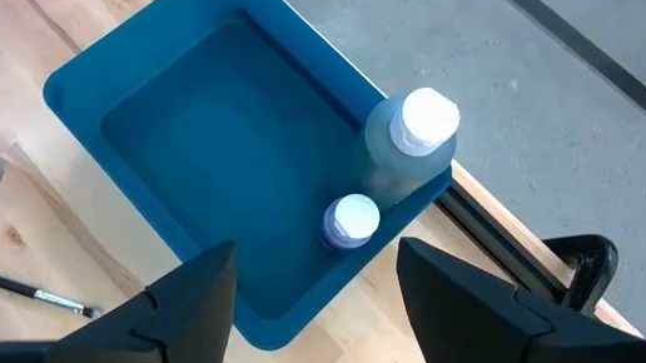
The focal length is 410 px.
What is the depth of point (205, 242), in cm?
33.6
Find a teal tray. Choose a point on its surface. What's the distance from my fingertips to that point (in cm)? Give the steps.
Where the fingertips would meet: pixel (328, 259), depth ≈ 10.9 cm
Teal tray: pixel (203, 155), depth ≈ 35.3 cm
Forward = object depth − fingertip depth = 35.3 − 10.9 = 24.4 cm
Right of the fingertips ≈ -8.4 cm
Down from the fingertips ≈ -4.8 cm
Distance = √(forward² + right² + down²) = √(24.4² + (-8.4)² + (-4.8)²) = 26.2 cm
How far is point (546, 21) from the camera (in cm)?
136.4
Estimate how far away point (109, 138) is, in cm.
35.3
